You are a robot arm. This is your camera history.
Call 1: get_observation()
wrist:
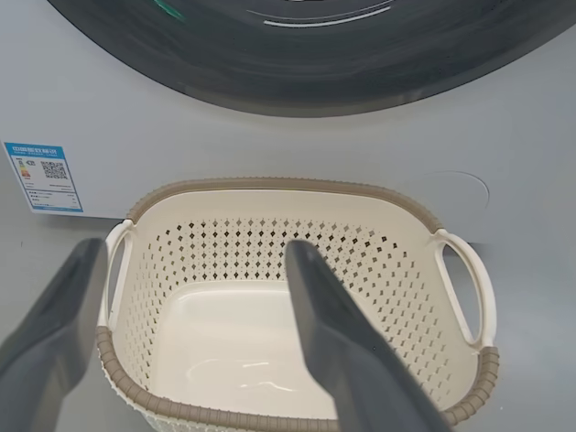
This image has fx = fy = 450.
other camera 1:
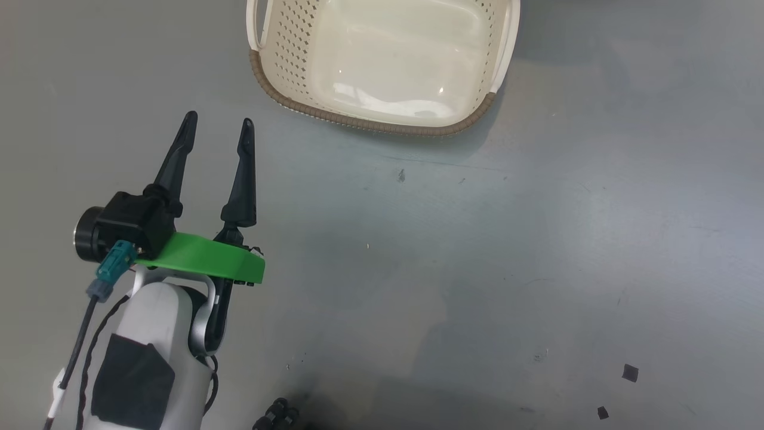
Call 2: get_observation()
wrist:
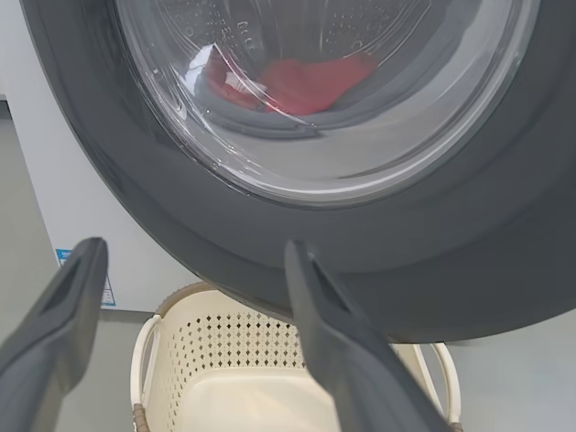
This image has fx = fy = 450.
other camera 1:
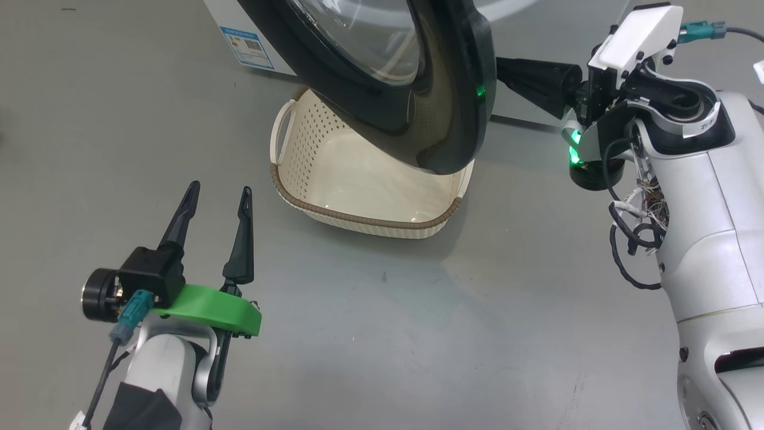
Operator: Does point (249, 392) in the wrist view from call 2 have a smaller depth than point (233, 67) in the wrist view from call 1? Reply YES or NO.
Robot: NO.
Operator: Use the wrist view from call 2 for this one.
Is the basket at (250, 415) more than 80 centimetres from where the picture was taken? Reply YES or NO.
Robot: NO.
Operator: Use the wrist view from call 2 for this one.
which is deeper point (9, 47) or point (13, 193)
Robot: point (13, 193)
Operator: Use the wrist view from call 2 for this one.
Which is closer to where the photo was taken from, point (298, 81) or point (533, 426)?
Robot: point (298, 81)
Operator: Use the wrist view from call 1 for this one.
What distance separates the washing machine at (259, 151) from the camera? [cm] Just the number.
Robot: 44.6
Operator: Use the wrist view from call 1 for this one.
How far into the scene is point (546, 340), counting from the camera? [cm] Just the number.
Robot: 52.0
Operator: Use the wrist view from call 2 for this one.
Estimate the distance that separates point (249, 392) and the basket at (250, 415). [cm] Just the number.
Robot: 2.7
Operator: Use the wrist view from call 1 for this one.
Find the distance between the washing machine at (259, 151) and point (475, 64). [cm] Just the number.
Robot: 19.5
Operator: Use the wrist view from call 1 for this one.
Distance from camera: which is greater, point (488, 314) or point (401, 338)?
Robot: point (401, 338)
